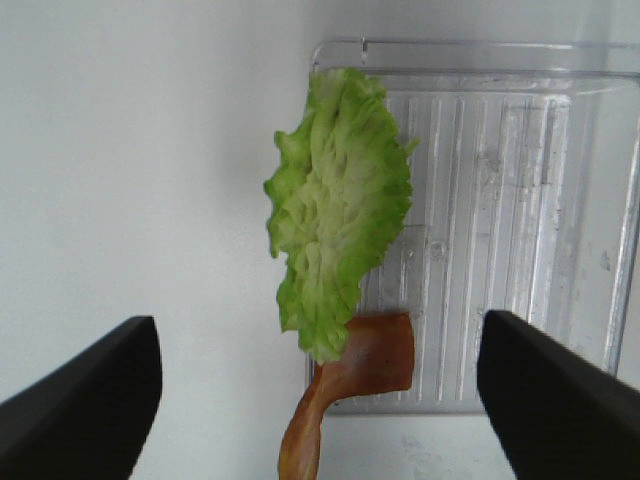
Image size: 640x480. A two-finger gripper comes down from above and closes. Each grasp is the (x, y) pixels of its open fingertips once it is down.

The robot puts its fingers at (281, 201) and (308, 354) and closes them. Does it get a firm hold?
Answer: No

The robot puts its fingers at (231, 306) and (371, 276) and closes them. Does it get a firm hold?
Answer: Yes

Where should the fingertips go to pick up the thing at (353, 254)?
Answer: [[225, 237], [362, 321]]

